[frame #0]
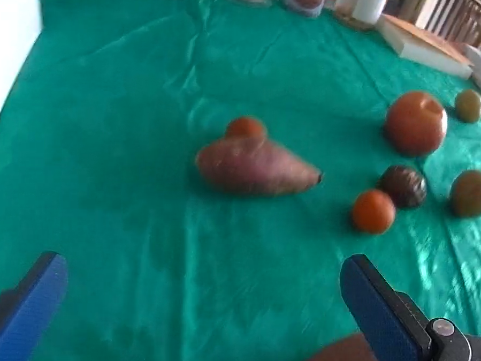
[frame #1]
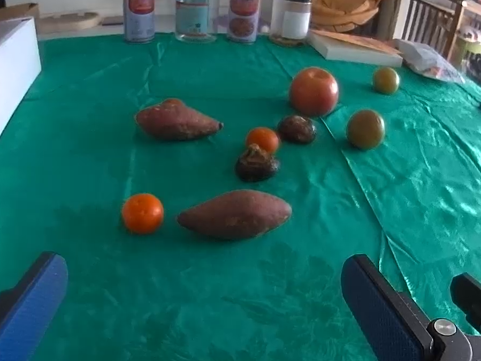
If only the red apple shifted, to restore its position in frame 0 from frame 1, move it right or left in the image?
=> right
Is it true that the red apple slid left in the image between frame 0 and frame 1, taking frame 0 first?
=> yes
